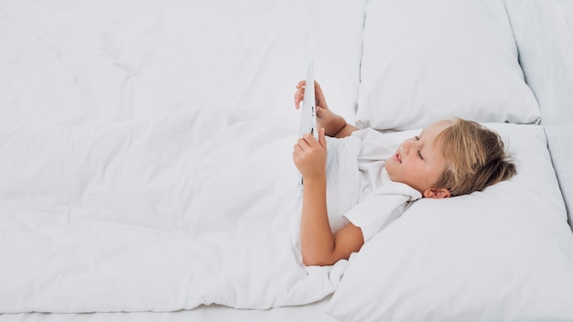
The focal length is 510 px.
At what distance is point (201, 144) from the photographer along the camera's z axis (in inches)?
47.6

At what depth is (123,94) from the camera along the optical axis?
54.8 inches

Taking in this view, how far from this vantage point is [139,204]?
3.61ft

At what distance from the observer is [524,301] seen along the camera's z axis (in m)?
0.83

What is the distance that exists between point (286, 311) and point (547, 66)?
2.86 ft

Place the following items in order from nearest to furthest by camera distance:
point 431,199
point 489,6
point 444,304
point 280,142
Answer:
1. point 444,304
2. point 431,199
3. point 280,142
4. point 489,6

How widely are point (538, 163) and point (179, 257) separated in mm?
780

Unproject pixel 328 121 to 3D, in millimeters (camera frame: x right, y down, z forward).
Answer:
(106, -102, 1295)

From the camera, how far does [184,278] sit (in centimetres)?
97

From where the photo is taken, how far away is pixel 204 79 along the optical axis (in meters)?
1.50

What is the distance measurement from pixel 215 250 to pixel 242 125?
347 mm

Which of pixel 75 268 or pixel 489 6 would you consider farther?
pixel 489 6

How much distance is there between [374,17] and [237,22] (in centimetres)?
46

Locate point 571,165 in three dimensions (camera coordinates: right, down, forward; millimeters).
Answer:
(579, 8, 1031)

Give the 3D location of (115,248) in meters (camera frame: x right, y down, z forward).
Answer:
(-0.34, 0.17, 1.01)

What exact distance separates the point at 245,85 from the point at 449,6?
66 centimetres

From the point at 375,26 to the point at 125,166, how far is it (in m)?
0.92

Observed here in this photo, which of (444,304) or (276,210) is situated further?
(276,210)

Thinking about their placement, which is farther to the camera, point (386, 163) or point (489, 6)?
point (489, 6)

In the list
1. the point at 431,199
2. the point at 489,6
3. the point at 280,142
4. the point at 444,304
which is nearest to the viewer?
the point at 444,304

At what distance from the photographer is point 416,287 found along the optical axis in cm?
86

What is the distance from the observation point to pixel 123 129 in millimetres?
1190

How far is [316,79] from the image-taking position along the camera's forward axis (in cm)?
149
